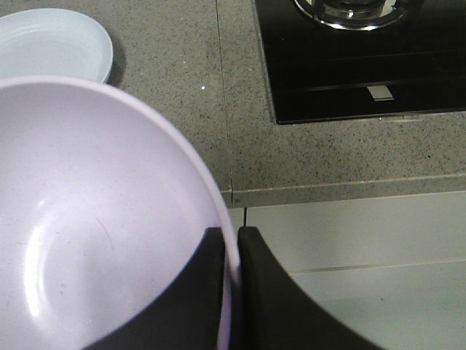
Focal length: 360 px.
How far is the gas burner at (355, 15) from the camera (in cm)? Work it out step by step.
True size ≈ 14.2 cm
Opposite edges: (306, 15), (404, 15)
Size in the image = 404 - 306 = 98 px
Distance = focal length * true size / size in the image = 360 * 14.2 / 98 = 52.2 cm
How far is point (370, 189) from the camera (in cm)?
39.8
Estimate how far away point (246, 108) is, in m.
0.437
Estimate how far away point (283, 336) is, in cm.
6.2
